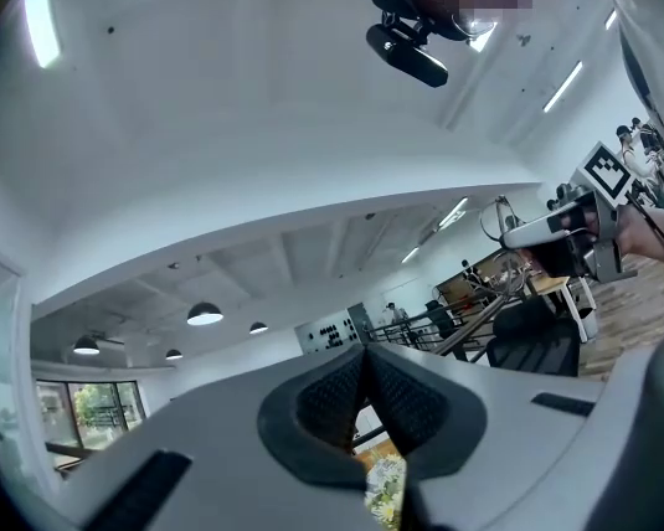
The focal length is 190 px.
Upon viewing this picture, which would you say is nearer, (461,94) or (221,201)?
(221,201)

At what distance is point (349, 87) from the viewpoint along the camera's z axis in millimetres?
1876

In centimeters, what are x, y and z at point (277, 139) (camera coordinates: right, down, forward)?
(-58.9, -126.0, 167.1)

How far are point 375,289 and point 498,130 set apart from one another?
6.446 metres

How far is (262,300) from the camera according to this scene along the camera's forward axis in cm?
671.8

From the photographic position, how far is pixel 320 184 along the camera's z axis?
1.464 m

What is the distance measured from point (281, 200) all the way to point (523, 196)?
20.666 ft

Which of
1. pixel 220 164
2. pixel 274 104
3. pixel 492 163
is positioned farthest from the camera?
pixel 492 163

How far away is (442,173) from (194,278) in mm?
5338

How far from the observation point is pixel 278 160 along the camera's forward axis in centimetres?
153.9

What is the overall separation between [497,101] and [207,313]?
6.230 metres

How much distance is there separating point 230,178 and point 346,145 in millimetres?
1193

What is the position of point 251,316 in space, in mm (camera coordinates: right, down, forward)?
(-2875, 1823, 6456)

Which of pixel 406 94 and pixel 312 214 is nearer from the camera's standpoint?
pixel 312 214

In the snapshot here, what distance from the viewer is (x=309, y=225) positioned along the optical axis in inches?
60.01

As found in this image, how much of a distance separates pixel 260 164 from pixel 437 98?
3013mm

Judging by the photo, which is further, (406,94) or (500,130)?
(500,130)

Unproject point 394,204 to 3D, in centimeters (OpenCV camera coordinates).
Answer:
(58.3, -59.0, 166.2)

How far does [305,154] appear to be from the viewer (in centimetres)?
161.5

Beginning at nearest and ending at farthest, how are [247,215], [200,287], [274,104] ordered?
1. [247,215]
2. [274,104]
3. [200,287]

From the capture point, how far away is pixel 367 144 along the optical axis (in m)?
1.839

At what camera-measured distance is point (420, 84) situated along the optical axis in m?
1.890

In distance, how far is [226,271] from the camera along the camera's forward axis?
453.5 centimetres
